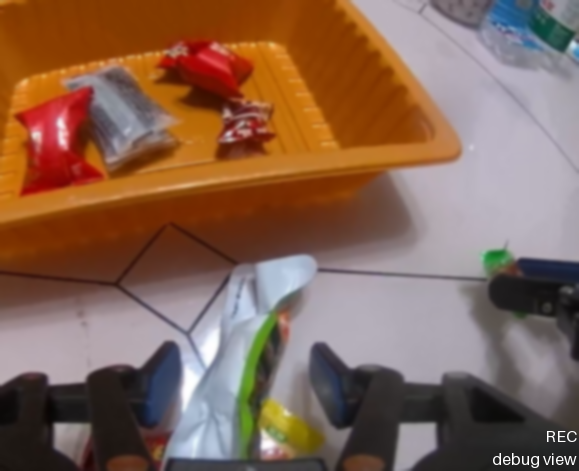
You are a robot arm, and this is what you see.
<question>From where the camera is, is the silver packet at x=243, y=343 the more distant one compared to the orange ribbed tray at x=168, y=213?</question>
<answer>no</answer>
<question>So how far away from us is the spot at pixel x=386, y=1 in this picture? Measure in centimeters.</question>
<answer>41.4</answer>
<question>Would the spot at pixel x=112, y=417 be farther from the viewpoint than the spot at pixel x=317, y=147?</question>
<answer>no</answer>
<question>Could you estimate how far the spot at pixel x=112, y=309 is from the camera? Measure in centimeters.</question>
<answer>18.0</answer>
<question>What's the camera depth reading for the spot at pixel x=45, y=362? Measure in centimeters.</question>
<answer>15.9</answer>
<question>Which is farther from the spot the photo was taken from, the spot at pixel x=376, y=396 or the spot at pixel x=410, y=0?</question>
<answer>spot at pixel x=410, y=0</answer>
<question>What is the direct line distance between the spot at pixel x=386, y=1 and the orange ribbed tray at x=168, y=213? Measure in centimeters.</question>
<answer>39.2</answer>
